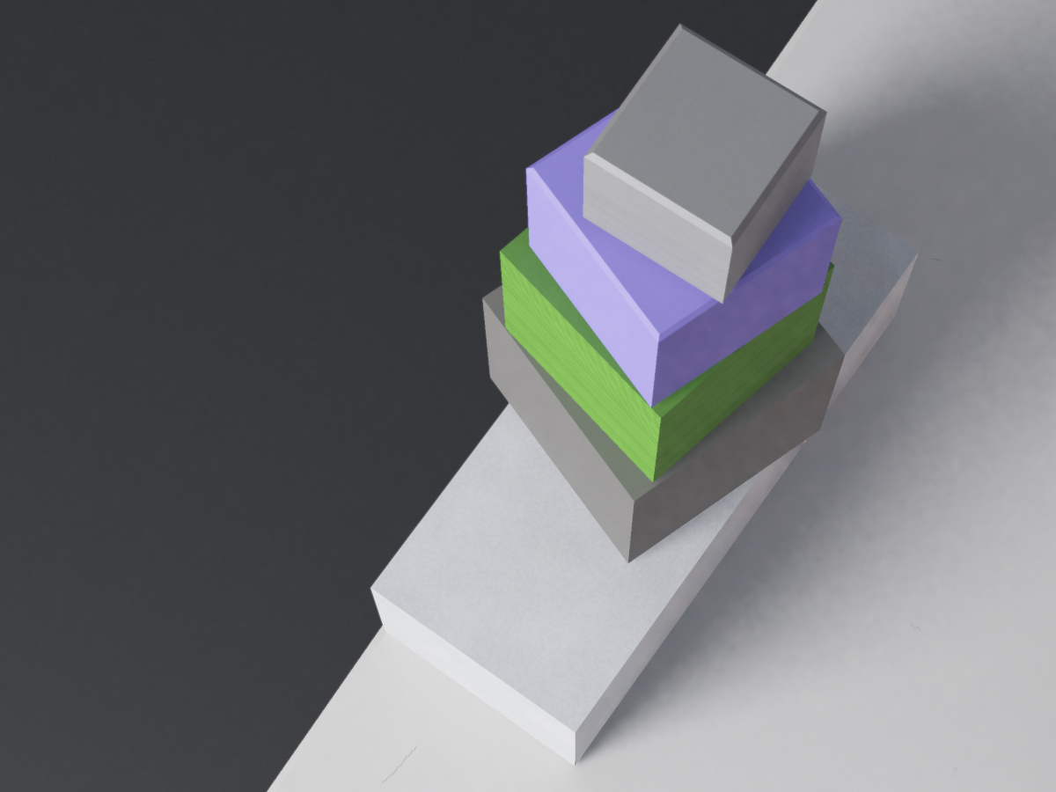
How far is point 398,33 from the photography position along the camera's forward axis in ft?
4.384

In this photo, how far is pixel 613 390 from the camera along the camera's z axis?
447mm

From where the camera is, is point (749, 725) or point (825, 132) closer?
point (749, 725)

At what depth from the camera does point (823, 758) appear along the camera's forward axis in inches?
21.67

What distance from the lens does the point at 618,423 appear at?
0.462 metres

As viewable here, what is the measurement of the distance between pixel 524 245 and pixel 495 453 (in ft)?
0.307

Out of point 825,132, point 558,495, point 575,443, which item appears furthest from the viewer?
point 825,132

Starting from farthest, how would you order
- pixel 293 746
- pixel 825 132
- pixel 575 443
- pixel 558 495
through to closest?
pixel 293 746, pixel 825 132, pixel 558 495, pixel 575 443

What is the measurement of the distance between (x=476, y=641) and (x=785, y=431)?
7.7 centimetres

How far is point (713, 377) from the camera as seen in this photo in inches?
17.26

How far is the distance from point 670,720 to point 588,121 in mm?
796

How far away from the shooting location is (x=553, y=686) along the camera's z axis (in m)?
0.513

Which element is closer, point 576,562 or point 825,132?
point 576,562

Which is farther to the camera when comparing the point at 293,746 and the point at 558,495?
the point at 293,746

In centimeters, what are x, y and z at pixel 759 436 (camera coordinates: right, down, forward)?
(4.6, 0.8, 49.4)

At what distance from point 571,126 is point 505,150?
3.8 centimetres

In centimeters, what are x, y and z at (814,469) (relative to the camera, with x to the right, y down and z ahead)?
(6.6, 1.7, 57.0)

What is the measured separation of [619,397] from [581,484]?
69mm

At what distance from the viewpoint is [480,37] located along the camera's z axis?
52.55 inches

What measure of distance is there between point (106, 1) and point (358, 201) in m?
0.181

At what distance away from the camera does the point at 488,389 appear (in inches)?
50.21

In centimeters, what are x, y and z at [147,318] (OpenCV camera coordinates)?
(-19.7, -4.0, 129.0)

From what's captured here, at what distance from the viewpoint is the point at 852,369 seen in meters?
0.567
